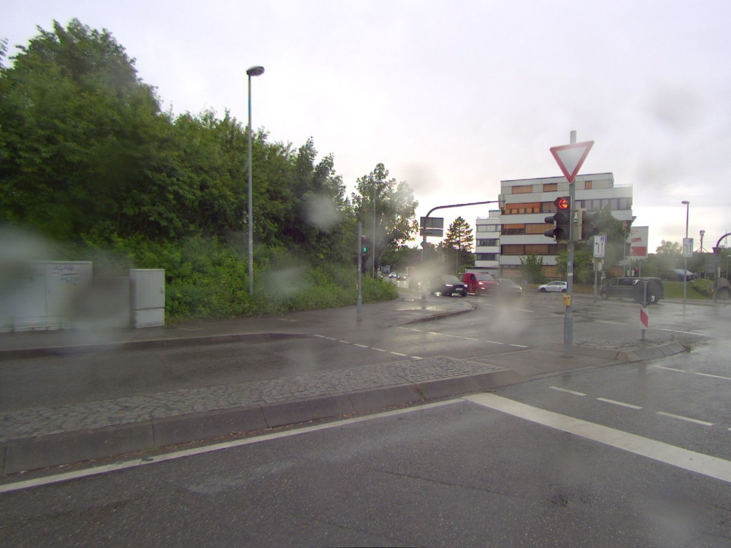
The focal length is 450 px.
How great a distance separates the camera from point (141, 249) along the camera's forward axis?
14.7 metres

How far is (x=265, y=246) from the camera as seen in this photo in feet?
67.9

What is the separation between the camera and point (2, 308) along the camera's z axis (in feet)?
33.2

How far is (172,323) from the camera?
12.5m

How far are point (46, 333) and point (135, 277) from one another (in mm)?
2165

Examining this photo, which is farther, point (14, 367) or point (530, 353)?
point (14, 367)

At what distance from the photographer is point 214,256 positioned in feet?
54.3

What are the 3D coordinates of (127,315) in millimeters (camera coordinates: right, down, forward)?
(-5992, 1014, 11541)

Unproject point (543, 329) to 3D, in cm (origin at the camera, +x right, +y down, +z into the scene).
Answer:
(506, 152, 1258)

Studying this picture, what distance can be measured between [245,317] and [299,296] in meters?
3.95

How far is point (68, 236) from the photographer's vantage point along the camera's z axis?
13.6 meters

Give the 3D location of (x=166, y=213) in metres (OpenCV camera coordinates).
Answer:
(-6.42, -1.88, 14.82)

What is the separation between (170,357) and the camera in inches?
509

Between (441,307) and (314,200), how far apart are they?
1001cm

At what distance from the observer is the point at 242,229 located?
760 inches

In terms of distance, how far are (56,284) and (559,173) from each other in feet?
37.1

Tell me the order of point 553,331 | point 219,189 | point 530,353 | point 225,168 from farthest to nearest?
point 225,168
point 219,189
point 553,331
point 530,353

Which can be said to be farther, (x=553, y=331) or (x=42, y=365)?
(x=553, y=331)

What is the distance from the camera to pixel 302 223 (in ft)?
77.1

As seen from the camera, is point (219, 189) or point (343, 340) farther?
point (219, 189)

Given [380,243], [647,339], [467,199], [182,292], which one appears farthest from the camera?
[380,243]

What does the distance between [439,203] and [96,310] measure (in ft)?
73.9

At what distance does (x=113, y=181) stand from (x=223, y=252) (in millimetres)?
4720
